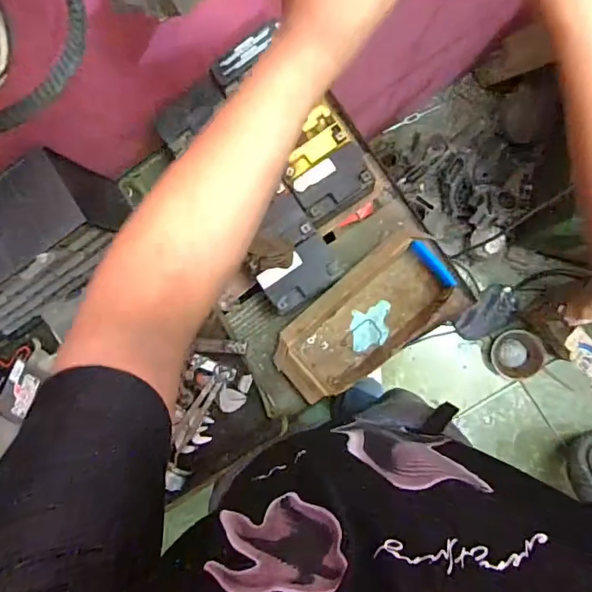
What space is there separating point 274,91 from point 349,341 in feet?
1.676

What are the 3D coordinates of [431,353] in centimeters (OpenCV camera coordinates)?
(41.1, 17.3, 146.2)

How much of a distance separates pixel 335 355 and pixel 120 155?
46.1 centimetres

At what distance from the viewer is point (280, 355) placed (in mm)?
738

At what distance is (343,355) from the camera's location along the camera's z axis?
2.519ft

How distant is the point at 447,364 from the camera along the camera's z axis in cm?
145.6

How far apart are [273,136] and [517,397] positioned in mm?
1345

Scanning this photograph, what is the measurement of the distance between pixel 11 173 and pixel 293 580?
56.2cm

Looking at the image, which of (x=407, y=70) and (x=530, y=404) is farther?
(x=530, y=404)

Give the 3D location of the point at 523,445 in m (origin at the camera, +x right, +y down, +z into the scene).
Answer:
(0.660, 0.433, 1.398)

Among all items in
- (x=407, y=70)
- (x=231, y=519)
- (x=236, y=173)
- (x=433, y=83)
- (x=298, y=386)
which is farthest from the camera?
(x=433, y=83)

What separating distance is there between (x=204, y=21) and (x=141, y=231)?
49.2 cm

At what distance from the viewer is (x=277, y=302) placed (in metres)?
0.683

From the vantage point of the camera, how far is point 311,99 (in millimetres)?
312

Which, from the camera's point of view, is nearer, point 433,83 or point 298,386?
point 298,386

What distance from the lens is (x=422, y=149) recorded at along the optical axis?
4.792 ft

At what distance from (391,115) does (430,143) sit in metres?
0.166

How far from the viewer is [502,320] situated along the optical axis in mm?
1406

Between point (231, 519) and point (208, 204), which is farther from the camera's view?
point (231, 519)

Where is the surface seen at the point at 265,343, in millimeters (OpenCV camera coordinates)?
(-50, 77, 781)

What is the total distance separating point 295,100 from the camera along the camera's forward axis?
1.013 feet

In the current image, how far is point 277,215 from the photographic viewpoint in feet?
2.227

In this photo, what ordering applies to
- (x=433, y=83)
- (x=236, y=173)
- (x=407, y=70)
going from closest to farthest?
(x=236, y=173) < (x=407, y=70) < (x=433, y=83)
